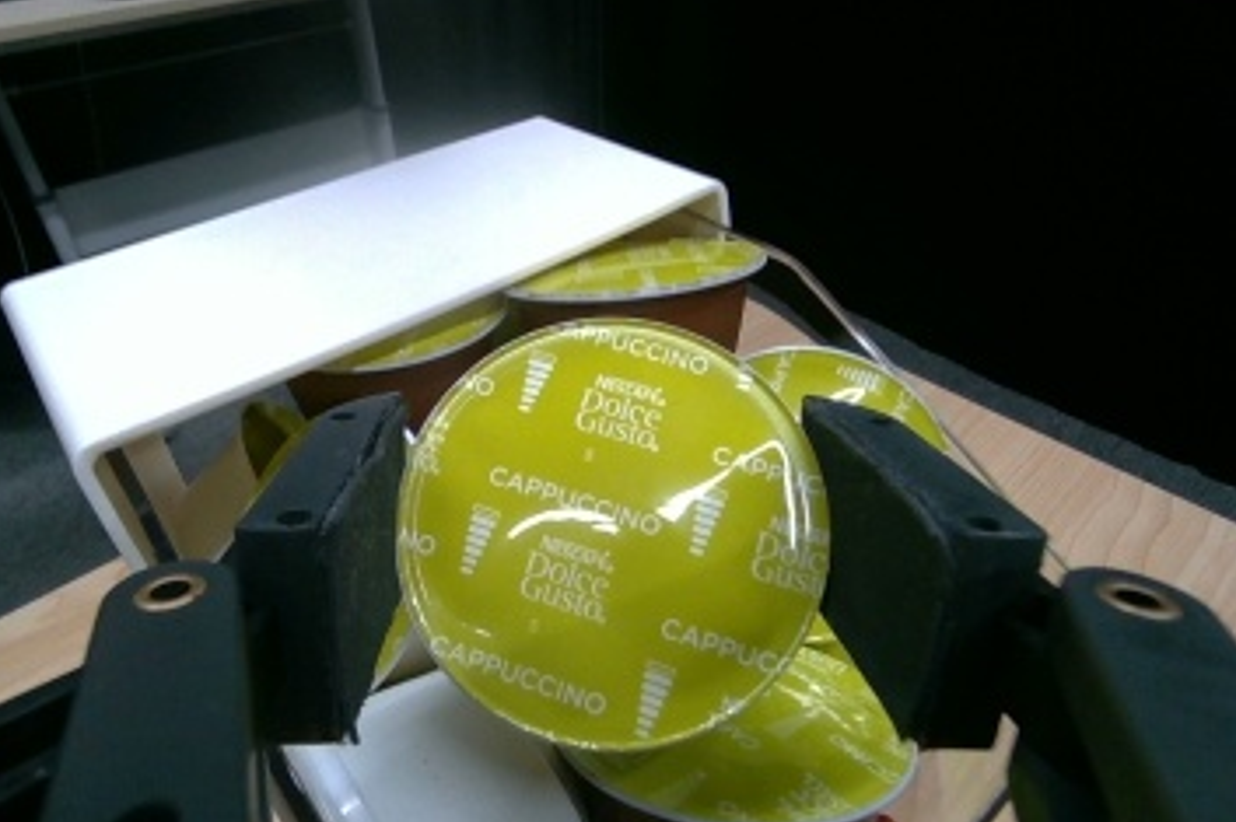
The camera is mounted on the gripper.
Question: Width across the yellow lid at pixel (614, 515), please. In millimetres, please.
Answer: ~50 mm

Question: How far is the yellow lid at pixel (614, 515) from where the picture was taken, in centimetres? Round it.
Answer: ~9 cm

